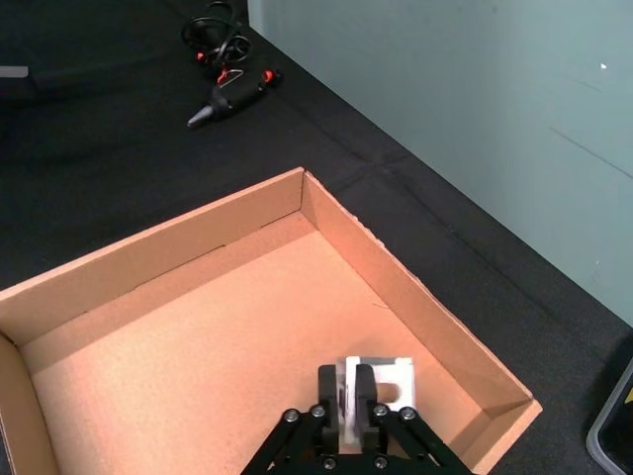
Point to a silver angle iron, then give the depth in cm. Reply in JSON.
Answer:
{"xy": [385, 378], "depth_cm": 16.1}

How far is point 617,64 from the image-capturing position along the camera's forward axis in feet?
1.40

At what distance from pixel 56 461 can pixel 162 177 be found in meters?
0.20

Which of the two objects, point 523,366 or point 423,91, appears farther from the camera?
point 423,91

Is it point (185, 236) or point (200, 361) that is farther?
point (185, 236)

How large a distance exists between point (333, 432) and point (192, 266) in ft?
0.54

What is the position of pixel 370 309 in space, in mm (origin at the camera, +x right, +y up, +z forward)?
(36, -47, 256)

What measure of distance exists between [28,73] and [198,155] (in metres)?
0.13

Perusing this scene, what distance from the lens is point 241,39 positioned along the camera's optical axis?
0.38m

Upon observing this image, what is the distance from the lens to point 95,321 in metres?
0.23

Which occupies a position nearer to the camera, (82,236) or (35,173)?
(82,236)

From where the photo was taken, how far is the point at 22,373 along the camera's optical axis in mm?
201

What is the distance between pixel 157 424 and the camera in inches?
7.85

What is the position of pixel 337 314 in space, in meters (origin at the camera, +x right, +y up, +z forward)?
(0.014, -0.049, 0.250)

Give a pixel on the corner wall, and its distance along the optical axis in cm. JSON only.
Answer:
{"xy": [395, 287], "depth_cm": 24.4}

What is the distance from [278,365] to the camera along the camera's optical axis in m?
0.23

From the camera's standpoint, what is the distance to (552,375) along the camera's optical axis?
241 millimetres

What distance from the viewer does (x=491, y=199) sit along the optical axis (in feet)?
2.08

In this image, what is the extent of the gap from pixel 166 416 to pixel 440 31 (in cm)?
61.7
